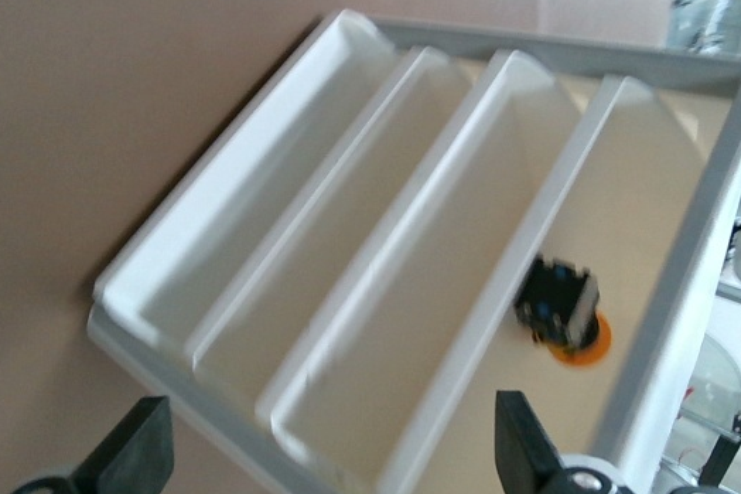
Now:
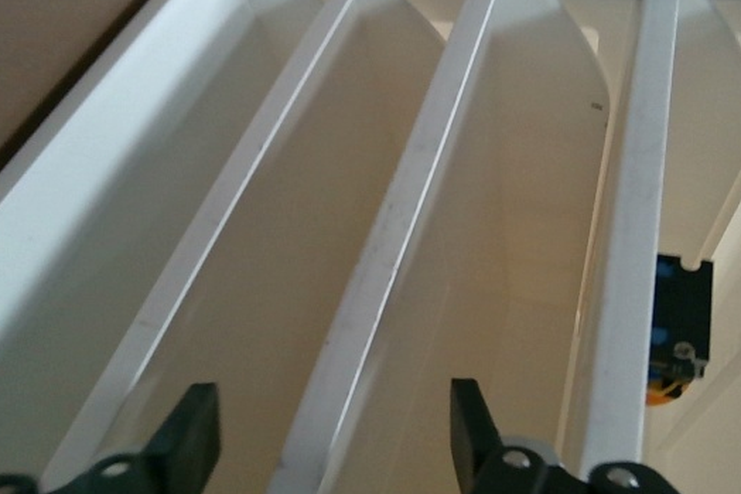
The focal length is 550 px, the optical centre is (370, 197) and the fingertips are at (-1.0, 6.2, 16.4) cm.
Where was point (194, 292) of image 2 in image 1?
[288, 245]
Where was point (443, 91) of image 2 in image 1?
[443, 142]
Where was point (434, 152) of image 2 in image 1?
[426, 182]
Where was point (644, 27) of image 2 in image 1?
[588, 108]
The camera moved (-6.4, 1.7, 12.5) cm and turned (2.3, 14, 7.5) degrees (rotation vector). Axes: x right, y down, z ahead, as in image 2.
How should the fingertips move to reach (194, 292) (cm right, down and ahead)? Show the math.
In image 1: (288, 245)
Lens distortion: small
Corrected for the turn = (288, 245) rotated by (-2.3, -14, -7.5) degrees = (151, 292)
Shift in x = 151 − 194 = -43 px
Pixels from centre = 151 − 370 = -219 px
Depth = (focal length × move right − pixels from centre × move ahead) / shift = (550 × (-6.4) − (-219) × 12.5) / (-43) = (-3520 − (-2737.5)) / (-43) = -782.5 / (-43) = 18.2 cm
Right of the camera = (x − centre x) × depth / focal length = (194 − 370) × 18.2 / 550 = -5.8 cm
Down from the camera = (y − centre y) × depth / focal length = (292 − 197) × 18.2 / 550 = 3.1 cm
Offset = (right, down, depth) − fingertips = (-5.8, 3.1, 18.2) − (-1.0, 6.2, 16.4) = (-4.8, -3.1, 1.8) cm
Is that point where the fingertips would close? no
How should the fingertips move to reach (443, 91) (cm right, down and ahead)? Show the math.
In image 1: (443, 142)
Lens distortion: small
Corrected for the turn = (443, 142) rotated by (-2.3, -14, -7.5) degrees = (302, 164)
Shift in x = 302 − 443 = -141 px
Pixels from centre = 302 − 370 = -68 px
Depth = (focal length × move right − pixels from centre × move ahead) / shift = (550 × (-6.4) − (-68) × 12.5) / (-141) = (-3520 − (-850)) / (-141) = -2670 / (-141) = 18.9 cm
Right of the camera = (x − centre x) × depth / focal length = (443 − 370) × 18.9 / 550 = 2.5 cm
Down from the camera = (y − centre y) × depth / focal length = (91 − 197) × 18.9 / 550 = -3.6 cm
Offset = (right, down, depth) − fingertips = (2.5, -3.6, 18.9) − (-1.0, 6.2, 16.4) = (3.5, -9.8, 2.5) cm
Is that point where the fingertips would close? no
